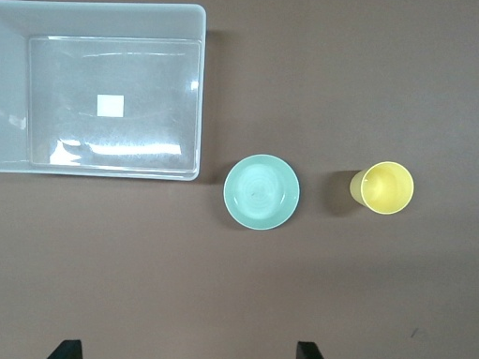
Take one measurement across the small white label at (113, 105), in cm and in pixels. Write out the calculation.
Actual size: about 4.3 cm
Edge pixels: (97, 105), (123, 105)
Size in pixels = 123 - 97 = 26 px
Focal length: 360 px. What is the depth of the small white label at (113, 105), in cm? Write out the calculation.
Distance = focal length * actual size / size in pixels = 360 * 4.3 / 26 = 59.5 cm
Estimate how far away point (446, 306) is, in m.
0.633
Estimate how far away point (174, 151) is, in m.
0.618
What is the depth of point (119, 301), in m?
0.659
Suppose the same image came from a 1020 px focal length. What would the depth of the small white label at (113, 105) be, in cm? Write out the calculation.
Distance = focal length * actual size / size in pixels = 1020 * 4.3 / 26 = 168.7 cm
